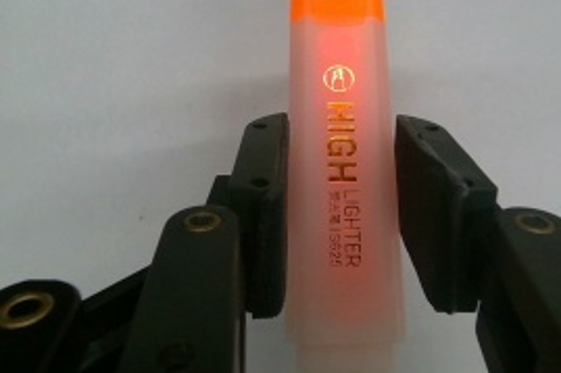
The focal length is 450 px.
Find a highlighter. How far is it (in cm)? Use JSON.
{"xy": [343, 276], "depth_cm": 8.8}
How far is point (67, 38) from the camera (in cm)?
16.8
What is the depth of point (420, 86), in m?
0.174
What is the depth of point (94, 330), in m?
0.065
